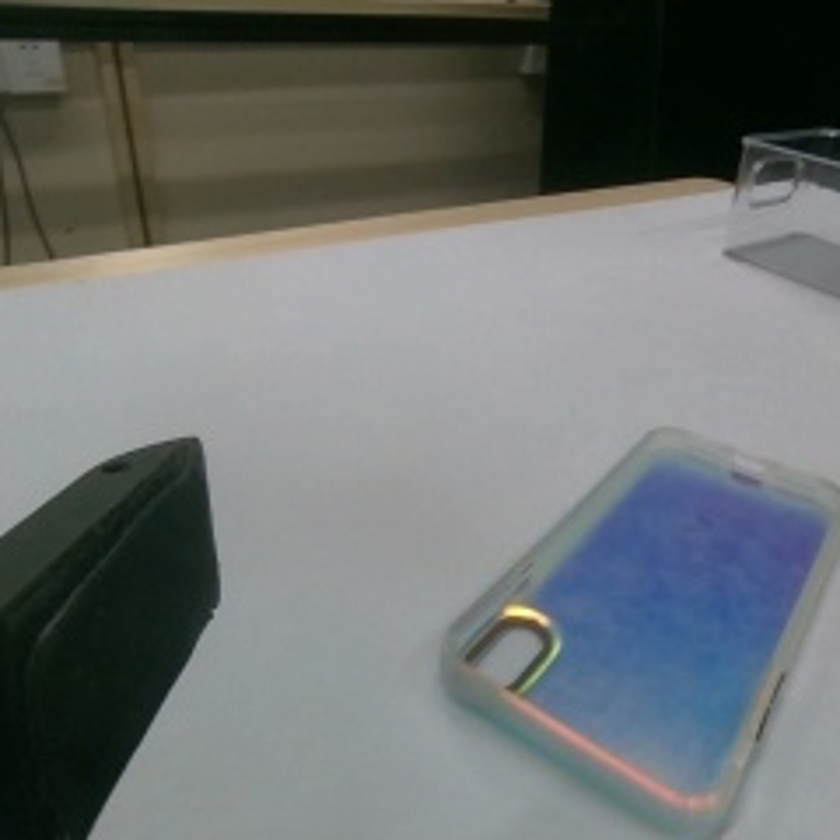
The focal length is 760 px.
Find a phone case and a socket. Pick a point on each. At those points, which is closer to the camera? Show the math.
Phone case: at (621, 652), depth ≈ 20.3 cm
Socket: at (22, 61), depth ≈ 118.6 cm
Depths: 20.3 < 118.6
Answer: phone case
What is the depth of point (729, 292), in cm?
44.0
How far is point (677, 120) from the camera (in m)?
1.379
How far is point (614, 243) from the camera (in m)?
0.498
